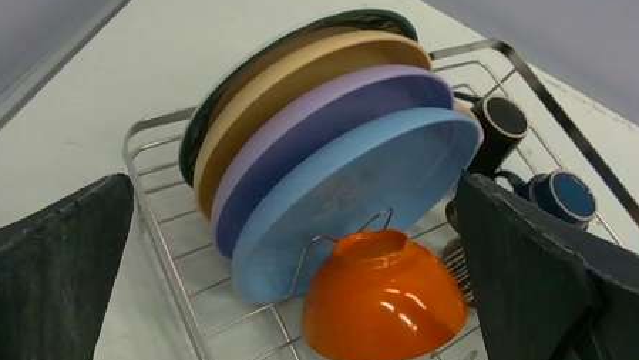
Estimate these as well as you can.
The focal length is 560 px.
Splitting the photo down the middle, which half would be wrong to throw away if the black mug at (x=498, y=120) is needed, right or left? -> Right.
If the black mug at (x=498, y=120) were moved farther out on its current side of the gripper, which way would it go in the image, left or right? -> Right.
